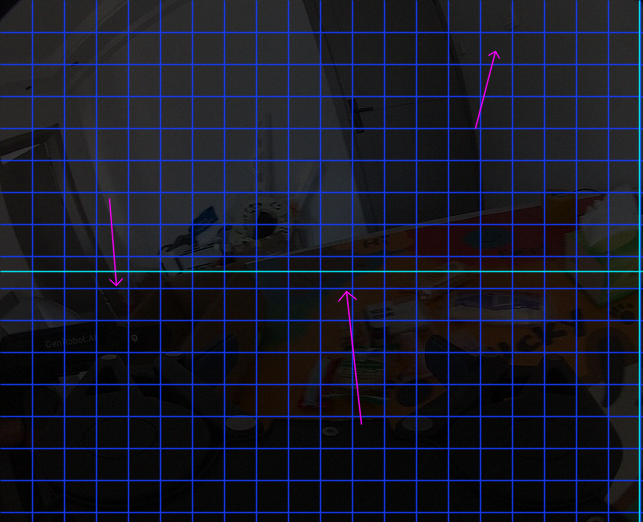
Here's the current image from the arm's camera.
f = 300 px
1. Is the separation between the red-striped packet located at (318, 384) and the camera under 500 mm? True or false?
True.
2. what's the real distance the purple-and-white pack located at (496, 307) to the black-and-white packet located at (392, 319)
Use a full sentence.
The straight-line distance between the purple-and-white pack located at (496, 307) and the black-and-white packet located at (392, 319) is 116 mm.
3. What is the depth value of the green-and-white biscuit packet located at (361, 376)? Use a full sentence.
The green-and-white biscuit packet located at (361, 376) lies at roughly 269 mm from the camera.
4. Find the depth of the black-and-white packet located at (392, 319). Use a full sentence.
The camera is separated from the black-and-white packet located at (392, 319) by 318 mm.
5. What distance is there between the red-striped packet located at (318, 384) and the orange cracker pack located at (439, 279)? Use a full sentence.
The red-striped packet located at (318, 384) and the orange cracker pack located at (439, 279) are 203 mm apart.
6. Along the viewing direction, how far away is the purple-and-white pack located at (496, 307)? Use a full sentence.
The estimated depth of the purple-and-white pack located at (496, 307) from the camera is 287 mm.
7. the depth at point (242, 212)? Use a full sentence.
Seen from the camera, point (242, 212) lies at a depth of 1715 mm.
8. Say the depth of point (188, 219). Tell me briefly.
The distance from the camera to point (188, 219) is 2158 mm.
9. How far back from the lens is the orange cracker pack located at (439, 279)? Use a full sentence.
The orange cracker pack located at (439, 279) appears at a camera distance of 369 mm.
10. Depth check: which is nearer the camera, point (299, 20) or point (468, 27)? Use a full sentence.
Of point (299, 20) and point (468, 27), nearest the camera position is point (468, 27).
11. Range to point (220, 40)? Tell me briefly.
The distance between the lens and point (220, 40) is 1533 mm.
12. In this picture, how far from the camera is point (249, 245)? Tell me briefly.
The scene depth at point (249, 245) is 1824 mm.
